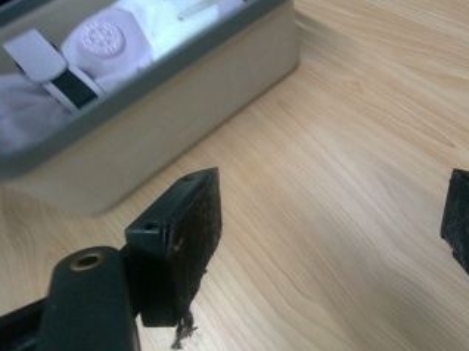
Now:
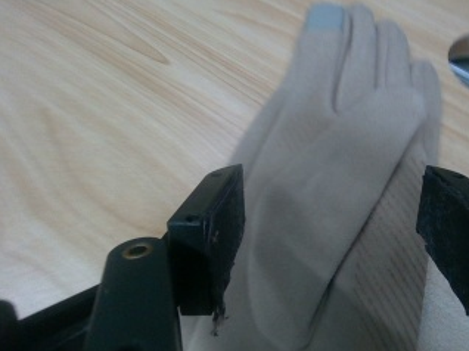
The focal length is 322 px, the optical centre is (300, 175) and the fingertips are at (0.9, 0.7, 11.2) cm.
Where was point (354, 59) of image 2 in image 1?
out of view
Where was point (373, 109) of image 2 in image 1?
out of view
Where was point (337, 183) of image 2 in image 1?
out of view
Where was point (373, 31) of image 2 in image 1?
out of view
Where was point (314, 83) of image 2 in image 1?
out of view
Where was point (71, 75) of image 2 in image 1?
[388, 151]
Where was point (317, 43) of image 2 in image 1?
out of view
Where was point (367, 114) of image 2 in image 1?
out of view
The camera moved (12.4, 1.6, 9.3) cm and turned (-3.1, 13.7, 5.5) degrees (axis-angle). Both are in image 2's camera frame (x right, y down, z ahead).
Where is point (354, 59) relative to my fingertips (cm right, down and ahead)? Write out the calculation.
In image 1: out of view, so can't triangulate
Estimated depth: about 15.3 cm
Right of the camera = (x - centre x) * depth / focal length = (354 - 300) * 15.3 / 322 = 2.6 cm
Down from the camera = (y - centre y) * depth / focal length = (59 - 175) * 15.3 / 322 = -5.5 cm
From the fingertips = (right, down, depth) - fingertips = (2.6, -5.5, 15.3) - (0.9, 0.7, 11.2) = (1.7, -6.2, 4.1) cm
Is that point where the fingertips would close? no
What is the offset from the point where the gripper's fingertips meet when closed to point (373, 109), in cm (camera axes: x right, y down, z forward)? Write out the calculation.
In image 1: out of view, so can't triangulate
Estimated depth: about 13.0 cm
Right of the camera = (x - centre x) * depth / focal length = (373 - 300) * 13.0 / 322 = 2.9 cm
Down from the camera = (y - centre y) * depth / focal length = (109 - 175) * 13.0 / 322 = -2.7 cm
From the fingertips = (right, down, depth) - fingertips = (2.9, -2.7, 13.0) - (0.9, 0.7, 11.2) = (2.0, -3.4, 1.8) cm
Is that point where the fingertips would close? no
